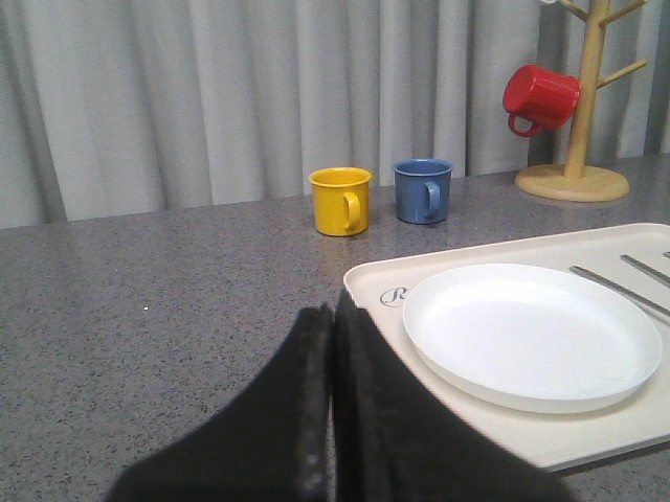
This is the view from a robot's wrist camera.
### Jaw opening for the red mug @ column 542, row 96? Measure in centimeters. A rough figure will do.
roughly 9 cm

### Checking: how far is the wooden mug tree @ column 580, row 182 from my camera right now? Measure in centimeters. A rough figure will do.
roughly 75 cm

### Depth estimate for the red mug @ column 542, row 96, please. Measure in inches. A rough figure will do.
roughly 27 in

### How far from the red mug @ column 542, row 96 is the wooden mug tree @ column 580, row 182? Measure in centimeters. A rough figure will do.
roughly 15 cm

